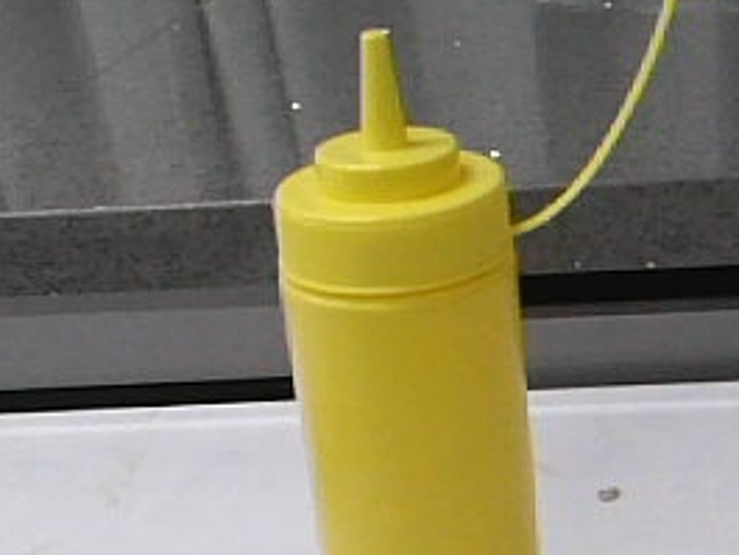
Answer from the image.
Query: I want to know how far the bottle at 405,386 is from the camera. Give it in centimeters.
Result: 34.2
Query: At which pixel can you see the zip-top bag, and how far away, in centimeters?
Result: No zip-top bag in view
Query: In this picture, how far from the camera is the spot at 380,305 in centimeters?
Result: 33.4
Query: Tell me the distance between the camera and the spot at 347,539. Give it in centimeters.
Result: 36.9
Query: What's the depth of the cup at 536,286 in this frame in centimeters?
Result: Not in the image
